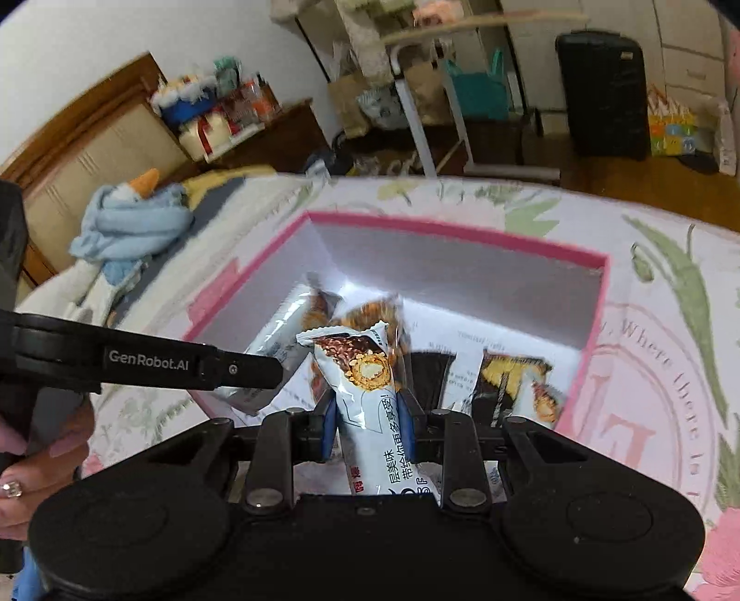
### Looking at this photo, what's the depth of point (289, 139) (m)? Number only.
1.094

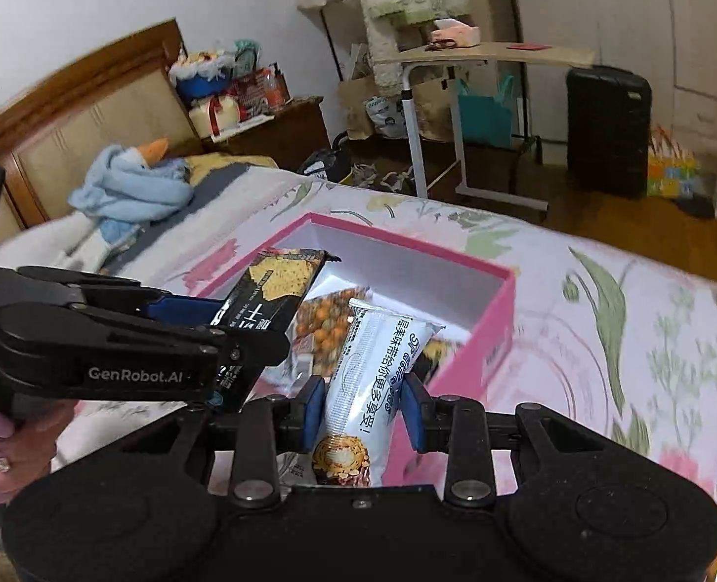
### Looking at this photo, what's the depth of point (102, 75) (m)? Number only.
0.926

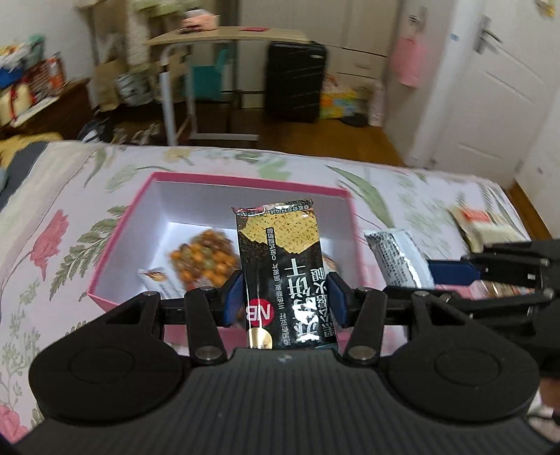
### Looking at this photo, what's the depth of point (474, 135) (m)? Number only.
1.202

